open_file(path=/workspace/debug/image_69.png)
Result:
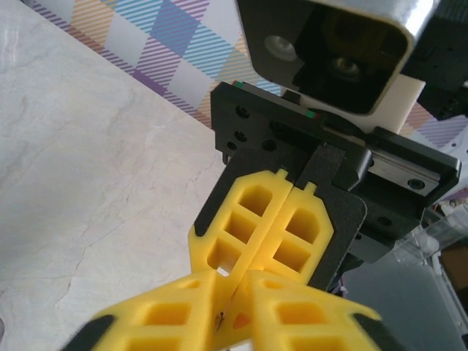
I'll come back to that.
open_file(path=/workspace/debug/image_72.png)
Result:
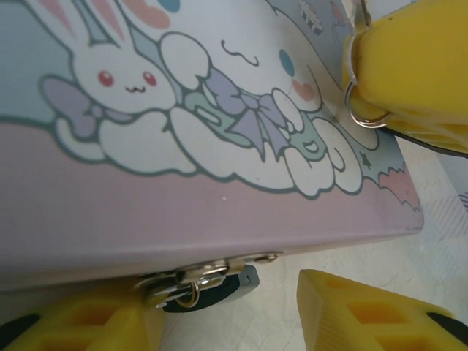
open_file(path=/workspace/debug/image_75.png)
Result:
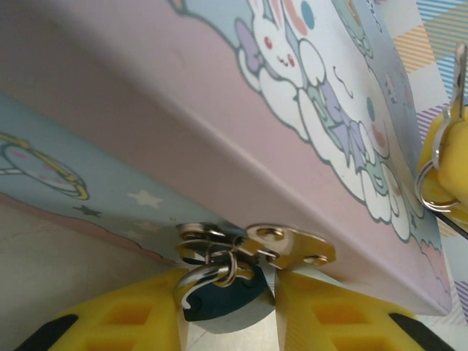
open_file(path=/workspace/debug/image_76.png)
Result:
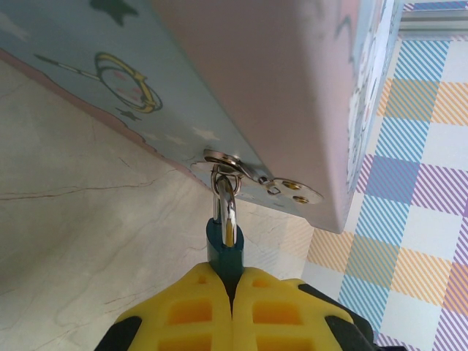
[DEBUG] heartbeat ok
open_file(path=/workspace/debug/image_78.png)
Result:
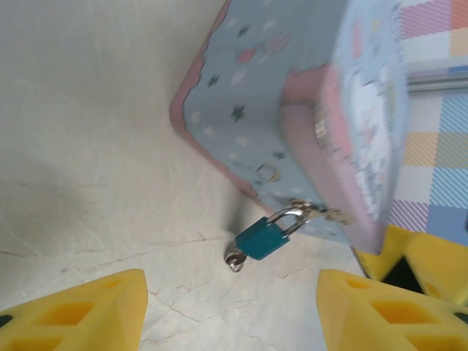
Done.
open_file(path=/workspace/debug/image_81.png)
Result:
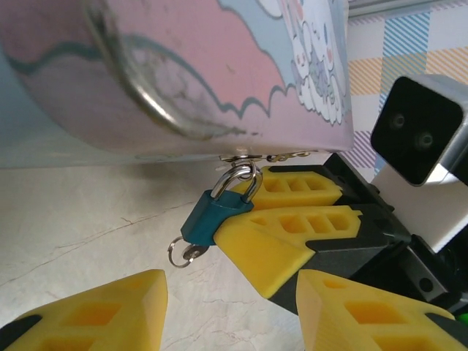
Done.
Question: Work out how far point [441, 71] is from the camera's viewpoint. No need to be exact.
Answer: 62 centimetres

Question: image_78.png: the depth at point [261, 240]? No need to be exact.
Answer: 17 centimetres

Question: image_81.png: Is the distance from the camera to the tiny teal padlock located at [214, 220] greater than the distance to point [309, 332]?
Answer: Yes

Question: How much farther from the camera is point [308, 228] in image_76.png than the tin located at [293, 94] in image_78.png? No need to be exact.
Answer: 42 centimetres

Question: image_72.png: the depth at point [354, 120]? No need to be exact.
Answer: 8 centimetres

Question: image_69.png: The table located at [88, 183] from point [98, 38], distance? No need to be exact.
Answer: 45 centimetres

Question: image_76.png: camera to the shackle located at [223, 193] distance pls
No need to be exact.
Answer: 8 centimetres

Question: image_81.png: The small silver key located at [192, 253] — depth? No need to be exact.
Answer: 14 centimetres

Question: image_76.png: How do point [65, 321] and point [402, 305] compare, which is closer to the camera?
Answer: Point [65, 321]

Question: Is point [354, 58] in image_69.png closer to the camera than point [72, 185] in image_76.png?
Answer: Yes

